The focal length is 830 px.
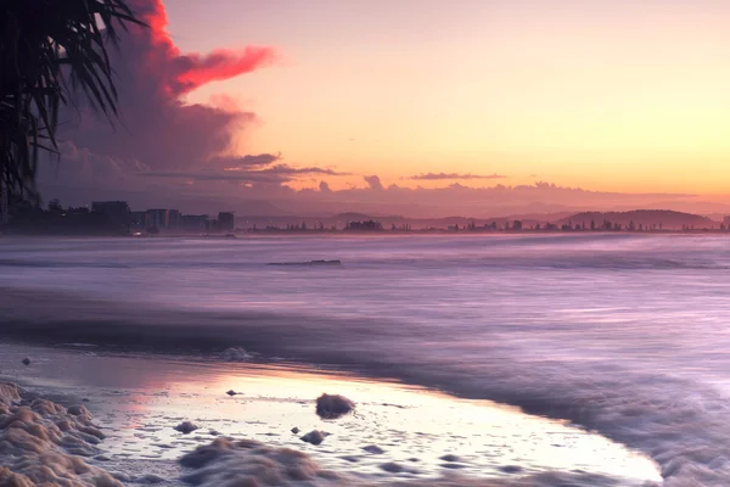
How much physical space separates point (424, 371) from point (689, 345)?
550cm

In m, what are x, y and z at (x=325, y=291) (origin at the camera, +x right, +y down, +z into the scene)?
(-1.39, 1.69, 29.19)

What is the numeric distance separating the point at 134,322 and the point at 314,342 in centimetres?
515

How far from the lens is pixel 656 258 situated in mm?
63000

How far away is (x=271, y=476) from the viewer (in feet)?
17.0

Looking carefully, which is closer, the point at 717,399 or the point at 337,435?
the point at 337,435

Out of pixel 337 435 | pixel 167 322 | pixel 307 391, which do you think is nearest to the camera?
pixel 337 435

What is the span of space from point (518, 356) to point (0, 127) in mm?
8393

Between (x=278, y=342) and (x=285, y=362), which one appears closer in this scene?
(x=285, y=362)

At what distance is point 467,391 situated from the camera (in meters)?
9.62

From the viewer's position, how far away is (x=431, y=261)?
6194cm

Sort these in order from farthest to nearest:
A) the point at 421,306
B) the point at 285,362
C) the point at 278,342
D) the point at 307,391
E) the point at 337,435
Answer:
the point at 421,306 → the point at 278,342 → the point at 285,362 → the point at 307,391 → the point at 337,435

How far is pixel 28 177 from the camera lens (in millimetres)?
6859

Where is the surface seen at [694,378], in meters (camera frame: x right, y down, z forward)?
(4.25, 1.74, 10.72)

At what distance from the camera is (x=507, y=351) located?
13.4 m

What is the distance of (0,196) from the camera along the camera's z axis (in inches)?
277

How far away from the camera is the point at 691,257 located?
217 feet

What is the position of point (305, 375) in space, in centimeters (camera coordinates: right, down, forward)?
(-75, 168, 1054)

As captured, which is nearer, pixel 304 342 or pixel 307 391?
pixel 307 391

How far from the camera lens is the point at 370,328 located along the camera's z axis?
56.6 feet

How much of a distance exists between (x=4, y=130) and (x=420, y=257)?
64634 millimetres

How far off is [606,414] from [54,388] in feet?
18.3

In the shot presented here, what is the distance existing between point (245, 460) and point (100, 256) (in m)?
70.4
